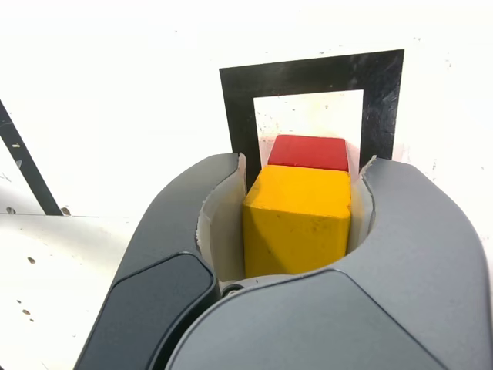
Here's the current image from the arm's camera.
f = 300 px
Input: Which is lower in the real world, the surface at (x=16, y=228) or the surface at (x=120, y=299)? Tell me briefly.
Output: The one that's lower is the surface at (x=16, y=228).
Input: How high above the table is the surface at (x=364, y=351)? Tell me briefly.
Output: Relative to the table, the height of the surface at (x=364, y=351) is 0.143 m.
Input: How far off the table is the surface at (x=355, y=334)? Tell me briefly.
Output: The surface at (x=355, y=334) is 0.140 m above the table.
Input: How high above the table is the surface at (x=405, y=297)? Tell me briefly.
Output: The surface at (x=405, y=297) is 0.131 m above the table.
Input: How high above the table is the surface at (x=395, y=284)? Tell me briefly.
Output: Relative to the table, the height of the surface at (x=395, y=284) is 0.128 m.
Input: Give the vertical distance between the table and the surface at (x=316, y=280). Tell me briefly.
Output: Measured up from the table, the surface at (x=316, y=280) is at 0.130 m.
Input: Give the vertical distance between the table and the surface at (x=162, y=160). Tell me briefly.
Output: Relative to the table, the height of the surface at (x=162, y=160) is 0.000 m.
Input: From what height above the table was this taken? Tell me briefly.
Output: The lens's height over the table is 0.174 m.
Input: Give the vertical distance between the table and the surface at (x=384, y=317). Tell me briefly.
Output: Measured up from the table, the surface at (x=384, y=317) is at 0.136 m.
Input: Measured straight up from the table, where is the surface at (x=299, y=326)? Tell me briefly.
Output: Measured up from the table, the surface at (x=299, y=326) is at 0.140 m.
